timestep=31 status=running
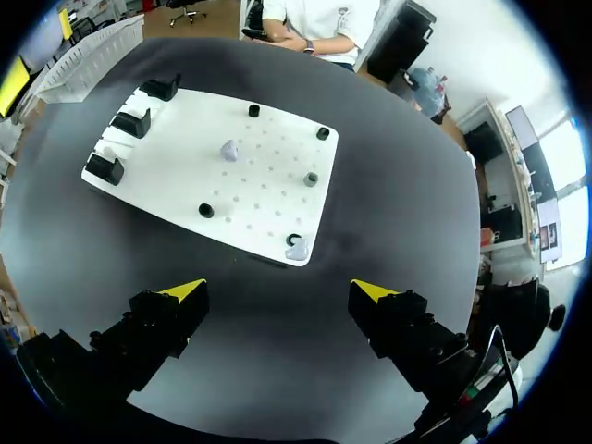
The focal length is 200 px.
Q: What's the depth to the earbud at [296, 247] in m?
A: 0.142
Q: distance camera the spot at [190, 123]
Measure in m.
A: 0.182
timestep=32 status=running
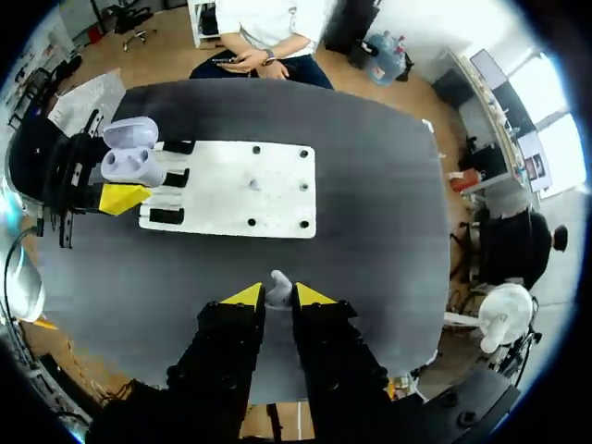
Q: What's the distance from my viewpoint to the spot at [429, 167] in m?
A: 0.386
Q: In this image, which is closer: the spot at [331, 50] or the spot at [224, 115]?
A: spot at [224, 115]
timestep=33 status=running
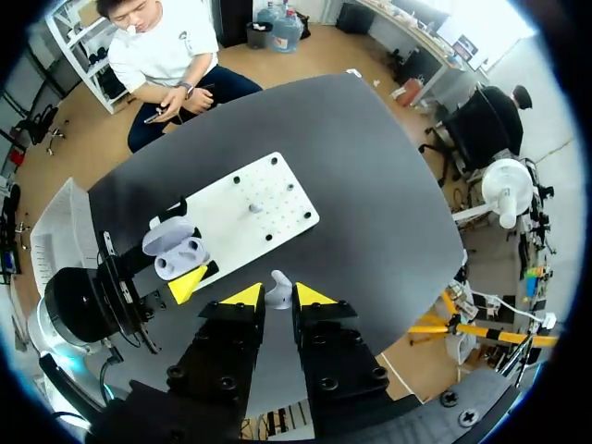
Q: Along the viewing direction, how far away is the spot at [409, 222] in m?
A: 0.387
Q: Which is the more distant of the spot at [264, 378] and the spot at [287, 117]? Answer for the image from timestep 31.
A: spot at [287, 117]
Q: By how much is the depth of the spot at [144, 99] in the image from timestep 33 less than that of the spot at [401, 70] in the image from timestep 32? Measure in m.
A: 0.636
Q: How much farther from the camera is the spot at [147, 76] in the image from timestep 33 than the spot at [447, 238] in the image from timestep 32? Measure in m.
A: 0.166
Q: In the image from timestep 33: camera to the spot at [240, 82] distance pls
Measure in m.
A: 0.732
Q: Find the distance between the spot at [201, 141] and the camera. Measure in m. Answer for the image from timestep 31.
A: 0.179
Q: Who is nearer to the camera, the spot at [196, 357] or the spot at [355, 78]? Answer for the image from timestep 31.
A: spot at [196, 357]
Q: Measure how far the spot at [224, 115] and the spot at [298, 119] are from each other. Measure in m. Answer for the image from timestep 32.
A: 0.143
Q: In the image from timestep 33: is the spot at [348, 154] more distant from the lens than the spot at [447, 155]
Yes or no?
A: no
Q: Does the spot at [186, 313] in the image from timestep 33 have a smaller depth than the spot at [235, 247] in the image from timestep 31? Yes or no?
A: no
